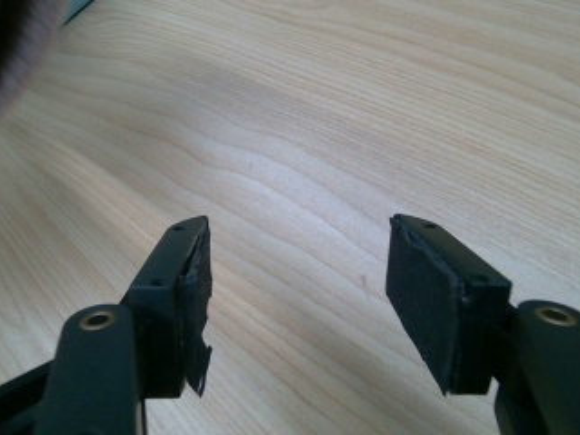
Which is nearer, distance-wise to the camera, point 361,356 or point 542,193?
point 361,356

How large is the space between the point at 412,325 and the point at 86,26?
0.30 meters

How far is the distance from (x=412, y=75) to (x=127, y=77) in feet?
0.54

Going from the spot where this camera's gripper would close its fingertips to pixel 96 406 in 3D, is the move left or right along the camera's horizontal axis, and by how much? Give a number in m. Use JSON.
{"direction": "left", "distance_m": 0.026}

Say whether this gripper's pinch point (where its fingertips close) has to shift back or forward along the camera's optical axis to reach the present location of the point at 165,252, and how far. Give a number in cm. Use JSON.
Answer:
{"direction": "back", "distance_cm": 3.2}

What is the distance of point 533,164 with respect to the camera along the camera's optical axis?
6.59 inches

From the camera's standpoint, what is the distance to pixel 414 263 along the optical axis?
0.290 feet

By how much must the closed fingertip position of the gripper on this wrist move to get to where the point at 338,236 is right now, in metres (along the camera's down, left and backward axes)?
(0.001, -0.018, -0.050)

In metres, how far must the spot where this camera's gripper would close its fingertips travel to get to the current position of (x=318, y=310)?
0.05

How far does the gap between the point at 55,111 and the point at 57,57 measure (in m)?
0.06

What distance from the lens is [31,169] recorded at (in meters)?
0.21

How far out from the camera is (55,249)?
7.02 inches

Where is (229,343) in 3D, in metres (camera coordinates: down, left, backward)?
(0.047, 0.023, -0.147)

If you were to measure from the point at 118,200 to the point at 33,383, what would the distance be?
0.14 m

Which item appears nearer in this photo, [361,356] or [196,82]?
[361,356]

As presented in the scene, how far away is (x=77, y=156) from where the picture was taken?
0.677 ft

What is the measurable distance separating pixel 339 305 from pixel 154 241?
3.37 inches

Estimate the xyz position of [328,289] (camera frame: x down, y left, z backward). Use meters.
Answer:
(0.028, -0.015, -0.153)

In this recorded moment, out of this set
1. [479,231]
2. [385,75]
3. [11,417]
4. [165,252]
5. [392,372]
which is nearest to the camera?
[11,417]

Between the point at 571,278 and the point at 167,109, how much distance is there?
0.651ft

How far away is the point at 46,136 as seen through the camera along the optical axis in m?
0.22

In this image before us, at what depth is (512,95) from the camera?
186mm

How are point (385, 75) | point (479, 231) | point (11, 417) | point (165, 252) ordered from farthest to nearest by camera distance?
point (385, 75), point (479, 231), point (165, 252), point (11, 417)

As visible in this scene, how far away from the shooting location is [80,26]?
0.27 metres

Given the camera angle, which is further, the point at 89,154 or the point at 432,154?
the point at 89,154

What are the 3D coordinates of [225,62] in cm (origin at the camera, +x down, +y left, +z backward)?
(-9.0, 3.8, -22.7)

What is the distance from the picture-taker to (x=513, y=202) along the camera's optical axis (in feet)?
0.53
